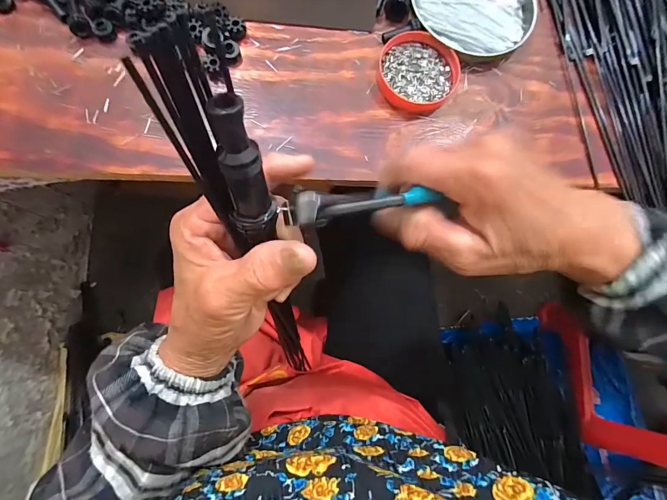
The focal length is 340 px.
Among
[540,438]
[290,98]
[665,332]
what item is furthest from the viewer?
[540,438]

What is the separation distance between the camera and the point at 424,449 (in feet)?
0.754

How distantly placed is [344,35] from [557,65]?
9.25 inches

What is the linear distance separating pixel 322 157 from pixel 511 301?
100.2 cm

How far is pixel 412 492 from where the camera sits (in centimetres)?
18.4

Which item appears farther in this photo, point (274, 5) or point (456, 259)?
point (274, 5)

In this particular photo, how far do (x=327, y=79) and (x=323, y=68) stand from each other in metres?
0.012

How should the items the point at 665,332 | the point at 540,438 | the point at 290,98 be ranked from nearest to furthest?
the point at 665,332, the point at 290,98, the point at 540,438

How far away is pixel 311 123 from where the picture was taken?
0.331 metres

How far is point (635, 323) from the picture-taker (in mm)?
186

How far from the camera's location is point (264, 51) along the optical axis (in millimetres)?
342

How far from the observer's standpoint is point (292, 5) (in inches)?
14.33

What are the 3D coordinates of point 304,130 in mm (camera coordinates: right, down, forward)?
(-28, -116, 329)

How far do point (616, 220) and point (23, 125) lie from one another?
46.6 centimetres

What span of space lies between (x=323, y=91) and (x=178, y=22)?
0.151 metres

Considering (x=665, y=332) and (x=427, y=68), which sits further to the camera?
(x=427, y=68)

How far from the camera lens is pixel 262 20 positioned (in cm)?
35.8

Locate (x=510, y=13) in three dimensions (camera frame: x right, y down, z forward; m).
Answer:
(0.193, -0.258, 0.368)

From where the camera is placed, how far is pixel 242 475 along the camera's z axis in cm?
21.0

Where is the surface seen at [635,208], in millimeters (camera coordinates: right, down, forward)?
(177, -24, 198)

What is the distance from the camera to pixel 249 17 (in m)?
0.352

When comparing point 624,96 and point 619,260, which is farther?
point 624,96

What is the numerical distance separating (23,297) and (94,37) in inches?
30.45
